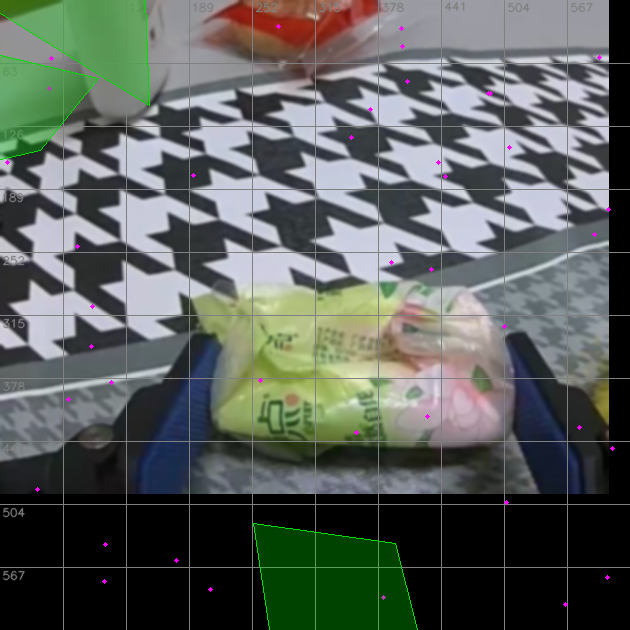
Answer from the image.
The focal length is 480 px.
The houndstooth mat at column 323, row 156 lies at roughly 183mm from the camera.
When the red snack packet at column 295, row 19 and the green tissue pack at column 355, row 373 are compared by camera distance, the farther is the red snack packet.
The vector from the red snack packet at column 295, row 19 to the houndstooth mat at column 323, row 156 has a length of 78mm.
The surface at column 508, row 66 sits 227mm from the camera.
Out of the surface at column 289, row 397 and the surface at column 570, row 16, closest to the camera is the surface at column 289, row 397.
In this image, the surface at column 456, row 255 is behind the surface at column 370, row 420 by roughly 62mm.
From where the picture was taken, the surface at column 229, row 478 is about 113mm away.
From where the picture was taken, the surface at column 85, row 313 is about 142mm away.
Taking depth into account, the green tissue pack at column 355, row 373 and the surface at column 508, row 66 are 205mm apart.
